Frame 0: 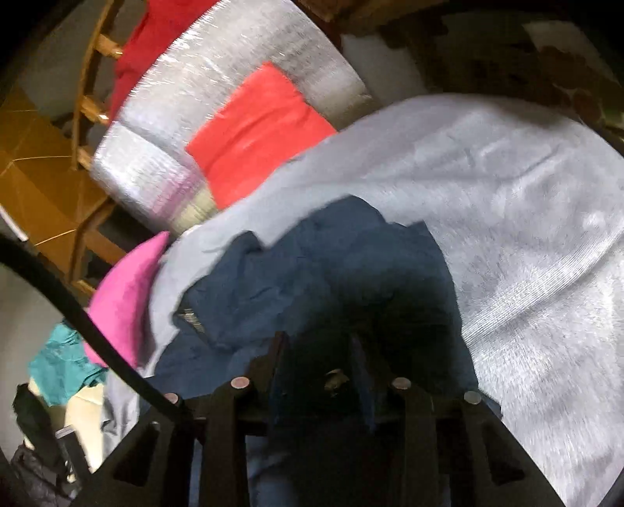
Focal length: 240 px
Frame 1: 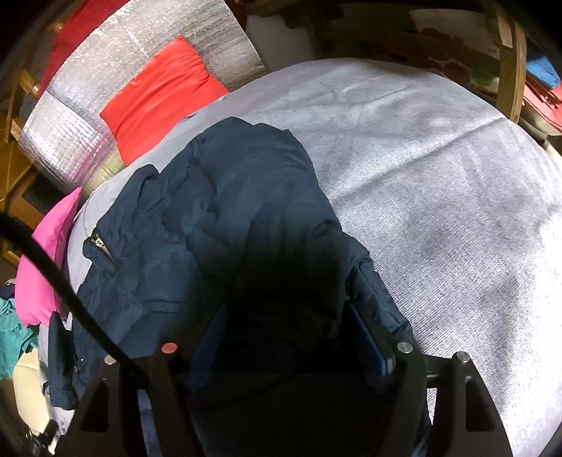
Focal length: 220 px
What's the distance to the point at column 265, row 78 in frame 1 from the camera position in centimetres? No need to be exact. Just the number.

40

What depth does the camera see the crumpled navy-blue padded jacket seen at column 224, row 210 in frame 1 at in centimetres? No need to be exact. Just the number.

13

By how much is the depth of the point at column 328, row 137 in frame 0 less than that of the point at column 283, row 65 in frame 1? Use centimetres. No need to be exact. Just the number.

13

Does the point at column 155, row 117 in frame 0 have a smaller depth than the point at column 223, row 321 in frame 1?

no

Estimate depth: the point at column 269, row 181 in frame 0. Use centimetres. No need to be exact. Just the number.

52

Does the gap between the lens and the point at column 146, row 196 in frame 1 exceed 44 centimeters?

no

